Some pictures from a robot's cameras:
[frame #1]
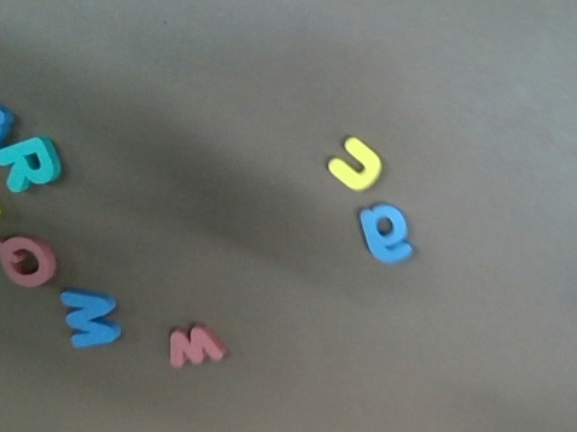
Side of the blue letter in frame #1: right.
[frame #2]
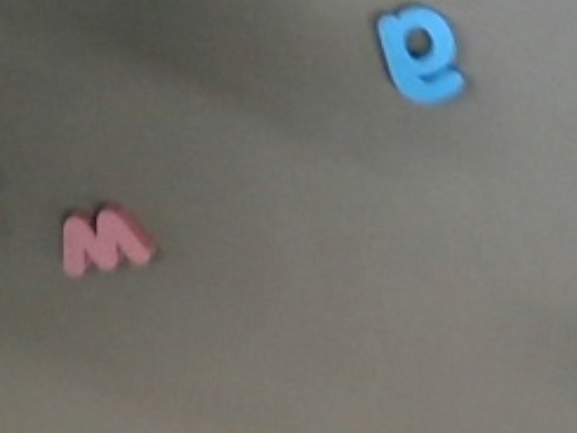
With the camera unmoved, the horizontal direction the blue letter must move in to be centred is left.
